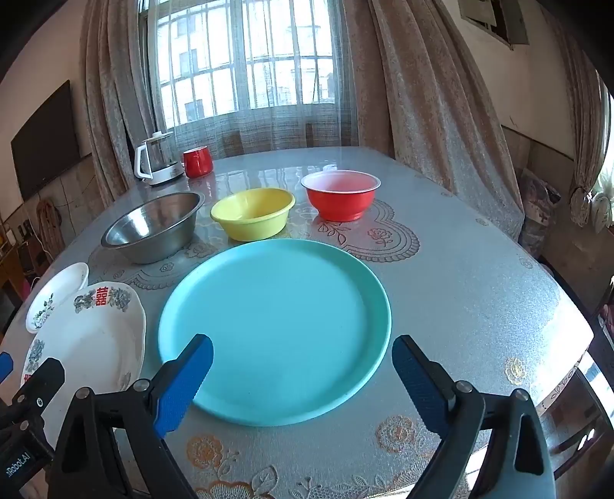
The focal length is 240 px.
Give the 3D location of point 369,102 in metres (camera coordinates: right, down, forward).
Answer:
(0.299, -0.737, 0.832)

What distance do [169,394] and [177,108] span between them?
1.455 meters

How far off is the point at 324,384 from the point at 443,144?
3.405ft

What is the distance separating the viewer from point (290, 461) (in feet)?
0.358

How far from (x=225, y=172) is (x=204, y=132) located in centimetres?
57.8

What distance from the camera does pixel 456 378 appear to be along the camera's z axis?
13.8 cm

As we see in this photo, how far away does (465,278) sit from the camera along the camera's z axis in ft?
0.735

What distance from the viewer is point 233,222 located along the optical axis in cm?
26.9

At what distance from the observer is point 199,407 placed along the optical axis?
0.138m

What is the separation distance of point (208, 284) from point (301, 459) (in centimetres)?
19.0

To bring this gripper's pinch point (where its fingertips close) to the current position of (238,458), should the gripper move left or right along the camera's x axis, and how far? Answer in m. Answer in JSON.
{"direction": "left", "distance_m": 0.041}

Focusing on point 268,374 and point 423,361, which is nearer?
point 423,361

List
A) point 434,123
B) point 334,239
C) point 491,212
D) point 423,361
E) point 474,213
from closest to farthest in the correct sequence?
point 423,361 < point 334,239 < point 474,213 < point 434,123 < point 491,212

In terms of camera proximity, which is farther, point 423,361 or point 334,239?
point 334,239

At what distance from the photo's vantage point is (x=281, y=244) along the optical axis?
0.279m

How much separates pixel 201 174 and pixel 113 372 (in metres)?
0.632

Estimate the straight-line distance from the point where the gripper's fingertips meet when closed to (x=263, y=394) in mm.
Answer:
60

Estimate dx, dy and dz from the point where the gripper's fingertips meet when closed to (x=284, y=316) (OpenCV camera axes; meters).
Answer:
(-0.017, 0.006, 0.073)

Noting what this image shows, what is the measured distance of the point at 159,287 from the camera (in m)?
0.244

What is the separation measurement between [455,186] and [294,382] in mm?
1068

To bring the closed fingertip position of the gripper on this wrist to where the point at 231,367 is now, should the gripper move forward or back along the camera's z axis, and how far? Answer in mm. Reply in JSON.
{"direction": "forward", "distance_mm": 34}

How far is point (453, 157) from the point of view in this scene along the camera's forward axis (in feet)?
2.617

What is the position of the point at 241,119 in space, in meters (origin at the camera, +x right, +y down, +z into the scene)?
(-0.303, -0.738, 0.981)

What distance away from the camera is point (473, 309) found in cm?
18.8

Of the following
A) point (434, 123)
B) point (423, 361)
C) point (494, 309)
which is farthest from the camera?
point (434, 123)

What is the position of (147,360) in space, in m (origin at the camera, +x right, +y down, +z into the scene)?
(-0.138, 0.083, 0.166)

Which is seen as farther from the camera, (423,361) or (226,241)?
(226,241)
